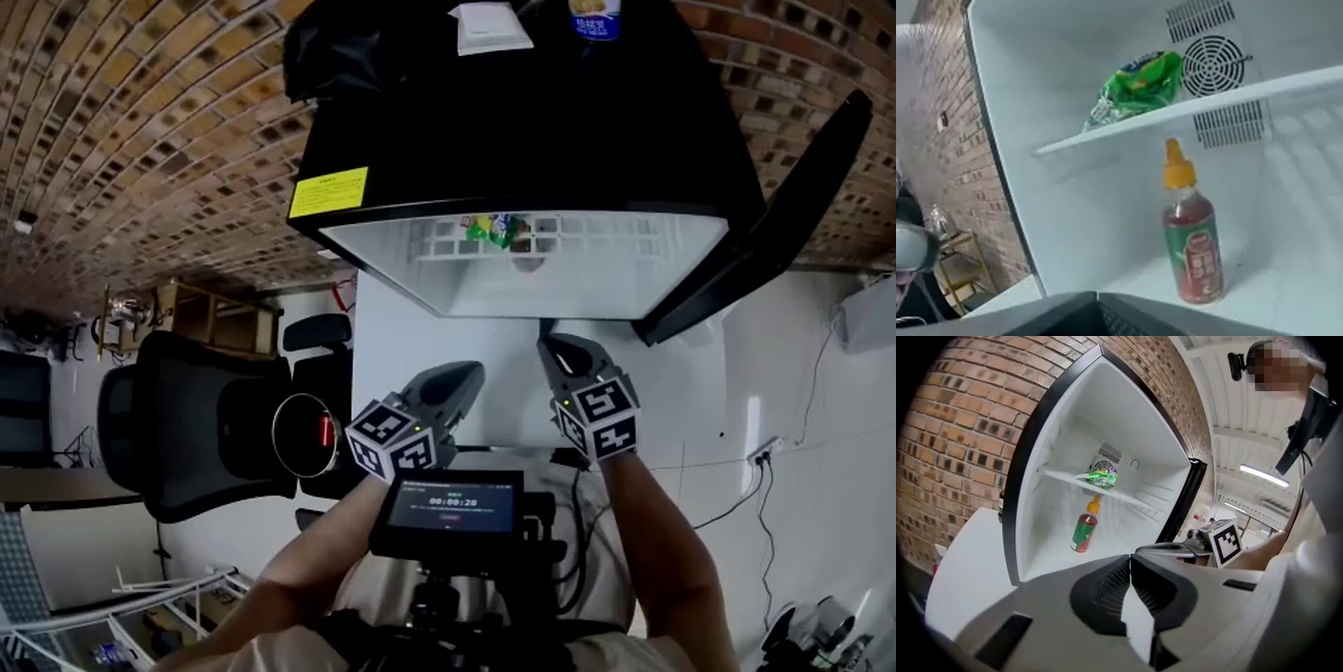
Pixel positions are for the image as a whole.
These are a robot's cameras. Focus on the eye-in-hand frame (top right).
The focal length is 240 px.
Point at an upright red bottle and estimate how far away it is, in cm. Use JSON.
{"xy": [1195, 237], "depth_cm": 22.3}
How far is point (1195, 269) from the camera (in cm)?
22.7
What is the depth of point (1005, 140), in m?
0.27
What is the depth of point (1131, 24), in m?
0.33
